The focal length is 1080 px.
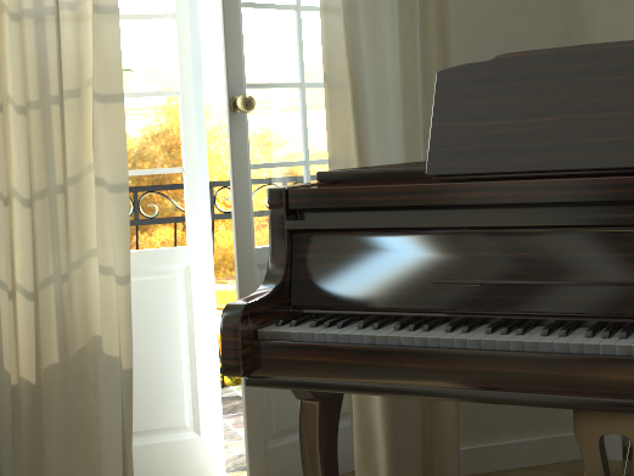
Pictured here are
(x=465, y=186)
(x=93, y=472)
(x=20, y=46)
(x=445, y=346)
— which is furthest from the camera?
(x=93, y=472)

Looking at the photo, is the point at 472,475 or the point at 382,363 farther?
the point at 472,475

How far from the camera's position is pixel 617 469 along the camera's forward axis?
163 inches

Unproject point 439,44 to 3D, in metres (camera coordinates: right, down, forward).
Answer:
(0.43, -0.67, 3.76)

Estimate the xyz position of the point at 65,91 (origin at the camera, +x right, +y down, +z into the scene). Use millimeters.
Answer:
(-815, -472, 3426)

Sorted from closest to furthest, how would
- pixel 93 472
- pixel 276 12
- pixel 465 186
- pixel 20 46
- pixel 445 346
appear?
pixel 445 346
pixel 465 186
pixel 20 46
pixel 93 472
pixel 276 12

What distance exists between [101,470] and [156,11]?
1.66m

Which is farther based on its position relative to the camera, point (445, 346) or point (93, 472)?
point (93, 472)

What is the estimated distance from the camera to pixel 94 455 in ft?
11.8

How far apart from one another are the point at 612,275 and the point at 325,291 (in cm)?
65

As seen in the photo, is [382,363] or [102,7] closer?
[382,363]

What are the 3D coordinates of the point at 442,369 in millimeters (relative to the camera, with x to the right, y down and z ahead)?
(249, 262, 2215)

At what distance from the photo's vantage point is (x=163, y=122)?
4.00m

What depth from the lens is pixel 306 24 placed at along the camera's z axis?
402 cm

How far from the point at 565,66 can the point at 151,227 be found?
201 centimetres

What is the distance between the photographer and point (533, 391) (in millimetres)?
2142

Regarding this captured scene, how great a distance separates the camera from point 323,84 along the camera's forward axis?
161 inches

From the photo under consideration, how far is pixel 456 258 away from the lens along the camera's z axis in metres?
2.40

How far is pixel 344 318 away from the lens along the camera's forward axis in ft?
8.15

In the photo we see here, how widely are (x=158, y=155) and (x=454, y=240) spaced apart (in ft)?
6.08

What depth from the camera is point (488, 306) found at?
7.75 ft

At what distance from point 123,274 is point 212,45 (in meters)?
7.92

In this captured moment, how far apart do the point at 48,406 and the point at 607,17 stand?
247cm
